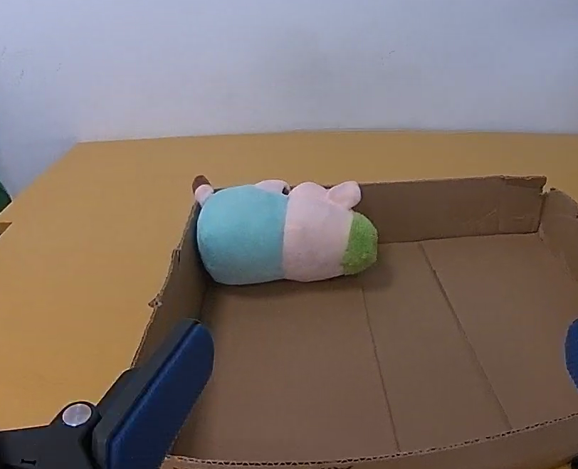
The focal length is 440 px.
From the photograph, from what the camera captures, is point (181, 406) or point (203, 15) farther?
point (203, 15)

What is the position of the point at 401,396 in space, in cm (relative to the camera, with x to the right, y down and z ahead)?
(8.6, 13.5, 33.3)

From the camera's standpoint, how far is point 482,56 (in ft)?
2.857

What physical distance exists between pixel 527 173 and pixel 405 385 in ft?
1.892

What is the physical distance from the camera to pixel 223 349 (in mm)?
393

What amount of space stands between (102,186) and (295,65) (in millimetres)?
473

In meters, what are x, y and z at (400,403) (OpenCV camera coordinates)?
(0.084, 0.139, 0.328)

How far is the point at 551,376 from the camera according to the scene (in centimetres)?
32.3

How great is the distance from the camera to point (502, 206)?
0.521m

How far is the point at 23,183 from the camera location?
1033 millimetres

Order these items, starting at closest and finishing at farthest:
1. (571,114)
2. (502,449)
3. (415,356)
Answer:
(502,449) → (415,356) → (571,114)

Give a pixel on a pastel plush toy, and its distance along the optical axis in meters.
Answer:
[283,232], 0.430 meters

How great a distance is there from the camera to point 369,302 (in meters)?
0.443

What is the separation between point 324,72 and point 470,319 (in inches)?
26.47

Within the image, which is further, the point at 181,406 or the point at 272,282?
the point at 272,282

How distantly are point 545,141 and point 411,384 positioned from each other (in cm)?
82.2

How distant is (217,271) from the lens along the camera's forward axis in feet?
1.453

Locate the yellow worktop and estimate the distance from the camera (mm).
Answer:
(53, 255), 552 mm

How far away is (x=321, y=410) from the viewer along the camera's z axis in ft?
1.080
